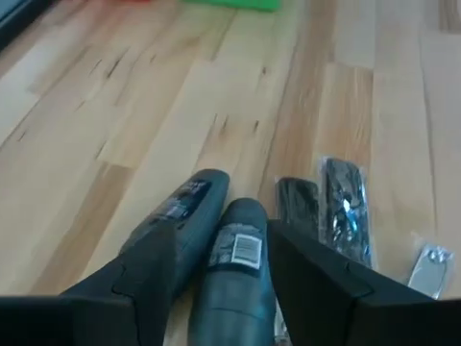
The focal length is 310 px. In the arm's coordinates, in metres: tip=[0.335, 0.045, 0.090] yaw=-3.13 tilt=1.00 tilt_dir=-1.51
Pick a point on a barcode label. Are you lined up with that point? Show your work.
Barcode label: at (248, 244)
Spot straight below the gripper: (227, 286)
Offset right in the image: about 0.013 m
Offset up in the image: about 0.026 m
Image right, in the arm's axes = (cos(yaw), sin(yaw)) = (cos(-3.13), sin(-3.13)) = (-1.000, -0.012)
Image up, in the arm's axes = (-sin(yaw), cos(yaw)) = (0.012, -1.000)
Move = offset right * image right + offset up * image up = 0.013 * (-1.000, -0.012) + 0.026 * (0.012, -1.000) = (-0.013, -0.026) m
Goal = tip + move = (0.335, 0.045) + (-0.013, -0.026) = (0.322, 0.019) m
Length of the move = sqrt((-0.013)^2 + (-0.026)^2) = 0.029 m
Lined up (within 0.02 m)? 0.029 >= 0.02, so no
